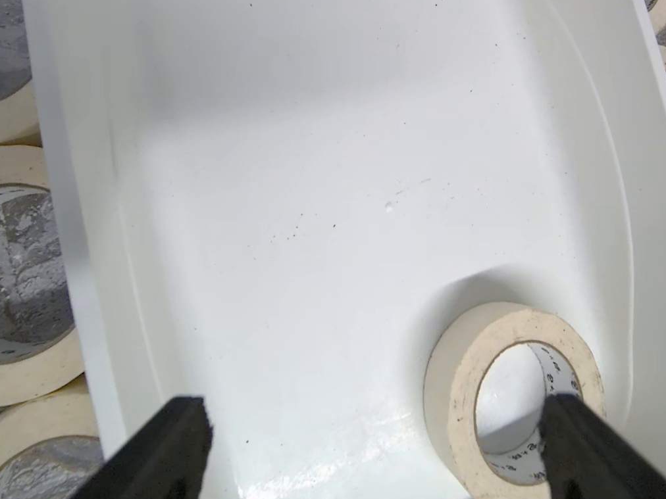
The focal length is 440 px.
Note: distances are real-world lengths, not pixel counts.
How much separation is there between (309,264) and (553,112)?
0.215 metres

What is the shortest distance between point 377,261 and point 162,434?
219 mm

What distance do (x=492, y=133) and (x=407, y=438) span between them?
20.8 cm

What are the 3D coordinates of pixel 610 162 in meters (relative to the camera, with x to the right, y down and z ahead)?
(0.193, -0.057, 0.286)

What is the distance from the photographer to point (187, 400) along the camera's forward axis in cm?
10.2

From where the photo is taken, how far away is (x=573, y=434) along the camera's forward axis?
0.290ft

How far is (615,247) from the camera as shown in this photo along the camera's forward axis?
30.1cm

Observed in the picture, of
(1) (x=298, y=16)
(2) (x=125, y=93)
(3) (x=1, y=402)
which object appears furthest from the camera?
(1) (x=298, y=16)

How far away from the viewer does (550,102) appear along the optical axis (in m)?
0.317

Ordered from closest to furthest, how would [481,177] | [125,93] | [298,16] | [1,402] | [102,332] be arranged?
[102,332]
[1,402]
[125,93]
[298,16]
[481,177]

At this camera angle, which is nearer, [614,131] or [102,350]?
[102,350]

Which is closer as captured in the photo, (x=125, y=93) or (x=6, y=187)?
(x=6, y=187)

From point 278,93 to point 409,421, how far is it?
0.220 m

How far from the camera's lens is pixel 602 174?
29.4cm

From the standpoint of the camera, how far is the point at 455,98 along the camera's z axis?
309mm

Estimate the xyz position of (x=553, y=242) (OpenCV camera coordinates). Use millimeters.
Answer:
(169, -6, 327)

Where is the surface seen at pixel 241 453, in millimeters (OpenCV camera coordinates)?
(-52, 109, 288)

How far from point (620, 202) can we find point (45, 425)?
1.162ft

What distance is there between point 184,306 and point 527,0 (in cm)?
31.6

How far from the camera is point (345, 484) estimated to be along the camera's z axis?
0.301 m

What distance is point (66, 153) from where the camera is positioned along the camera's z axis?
0.605 feet

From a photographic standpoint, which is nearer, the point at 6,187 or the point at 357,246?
the point at 6,187

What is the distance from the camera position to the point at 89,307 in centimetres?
18.8
